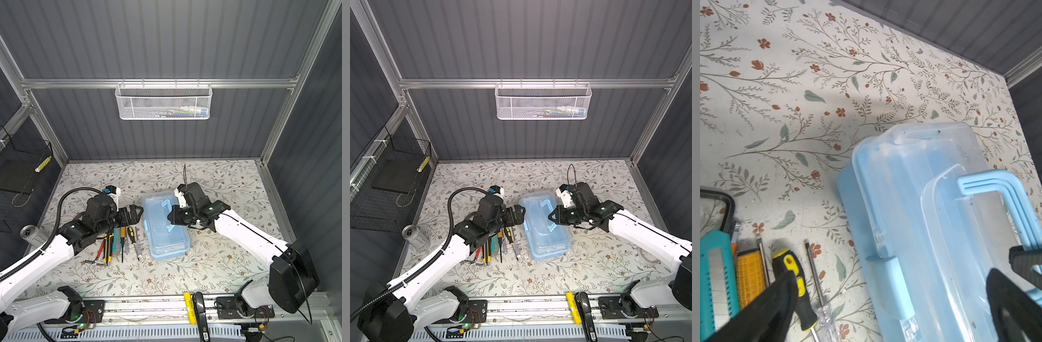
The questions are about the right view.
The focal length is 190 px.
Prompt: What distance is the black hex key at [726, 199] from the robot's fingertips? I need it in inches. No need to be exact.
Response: Close to 9 in.

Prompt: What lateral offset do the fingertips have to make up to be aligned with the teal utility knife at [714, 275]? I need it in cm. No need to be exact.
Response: Best guess: 16 cm left.

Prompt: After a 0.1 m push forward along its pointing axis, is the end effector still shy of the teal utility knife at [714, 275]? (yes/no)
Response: no

